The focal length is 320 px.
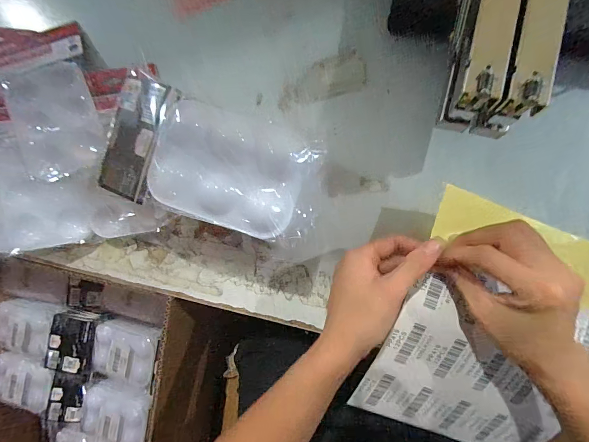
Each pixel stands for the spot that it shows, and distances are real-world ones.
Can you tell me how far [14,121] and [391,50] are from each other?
0.408 metres

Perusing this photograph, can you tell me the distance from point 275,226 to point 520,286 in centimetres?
17.5

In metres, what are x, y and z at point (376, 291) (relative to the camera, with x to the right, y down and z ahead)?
(0.061, 0.053, 0.239)

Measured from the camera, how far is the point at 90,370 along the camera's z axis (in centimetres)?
57.3

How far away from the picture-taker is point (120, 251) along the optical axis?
14.70 inches

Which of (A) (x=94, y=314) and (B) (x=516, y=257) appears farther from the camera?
(A) (x=94, y=314)

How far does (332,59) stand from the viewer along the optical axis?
35.0 centimetres

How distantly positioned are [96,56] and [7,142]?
138 mm

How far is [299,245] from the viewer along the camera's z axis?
1.127 feet

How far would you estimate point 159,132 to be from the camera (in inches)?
10.34

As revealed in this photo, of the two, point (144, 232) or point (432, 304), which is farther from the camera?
point (144, 232)

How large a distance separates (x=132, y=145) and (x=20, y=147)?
174 millimetres

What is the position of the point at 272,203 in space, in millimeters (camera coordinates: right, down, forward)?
(-17, -13, 251)

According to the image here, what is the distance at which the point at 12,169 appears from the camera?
34.8 cm

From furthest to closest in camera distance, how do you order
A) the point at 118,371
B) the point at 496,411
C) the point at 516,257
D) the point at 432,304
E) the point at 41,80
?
1. the point at 118,371
2. the point at 41,80
3. the point at 496,411
4. the point at 432,304
5. the point at 516,257

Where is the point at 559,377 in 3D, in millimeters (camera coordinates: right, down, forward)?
(188, 110, 228)

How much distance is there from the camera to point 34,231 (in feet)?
1.139

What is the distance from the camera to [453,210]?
0.282 metres

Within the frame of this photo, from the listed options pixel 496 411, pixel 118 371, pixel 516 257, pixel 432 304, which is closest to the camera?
pixel 516 257

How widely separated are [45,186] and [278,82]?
10.89 inches

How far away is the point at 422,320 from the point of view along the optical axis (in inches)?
11.18

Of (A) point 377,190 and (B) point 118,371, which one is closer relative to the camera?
(A) point 377,190

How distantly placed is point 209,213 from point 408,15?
0.909ft
